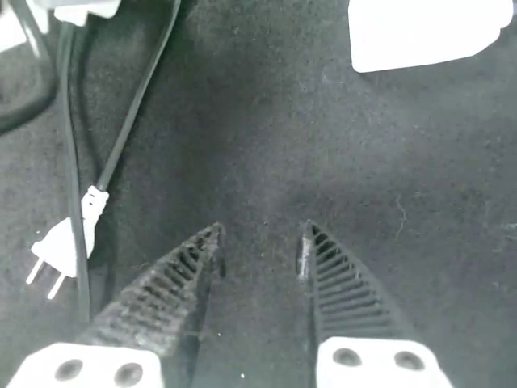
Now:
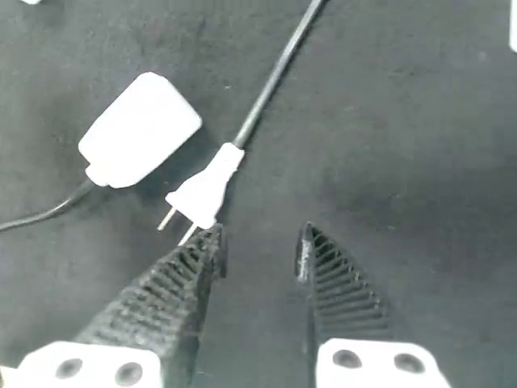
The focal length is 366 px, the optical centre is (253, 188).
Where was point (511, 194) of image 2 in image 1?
[371, 214]
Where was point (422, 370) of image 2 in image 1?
on the gripper
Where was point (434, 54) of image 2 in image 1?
[281, 84]
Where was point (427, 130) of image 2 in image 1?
[285, 158]
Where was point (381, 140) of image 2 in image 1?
[243, 171]
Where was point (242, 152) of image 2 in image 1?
[108, 194]
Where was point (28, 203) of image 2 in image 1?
out of view
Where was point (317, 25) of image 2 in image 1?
[169, 63]
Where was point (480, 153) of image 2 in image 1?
[336, 176]
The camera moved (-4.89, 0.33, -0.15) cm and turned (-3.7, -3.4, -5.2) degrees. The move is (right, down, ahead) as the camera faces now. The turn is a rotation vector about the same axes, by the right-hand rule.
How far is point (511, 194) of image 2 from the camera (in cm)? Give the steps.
In image 1: (371, 214)
Lens distortion: small
Without the rotation = (371, 214) rotated by (3.7, 3.4, 5.2) degrees = (393, 202)
Disparity in x = 393 - 511 = -118 px
Pixels from centre = 393 - 253 = 140 px
Depth = (focal length * move right - pixels from centre * move ahead) / disparity = (366 * (-4.89) - 140 * (-0.15)) / (-118) = (-1789.74 - (-21)) / (-118) = -1768.74 / (-118) = 15.0 cm
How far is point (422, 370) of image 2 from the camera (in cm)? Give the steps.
In image 1: it moves with the camera, so can't triangulate
Depth ~ 7.4 cm
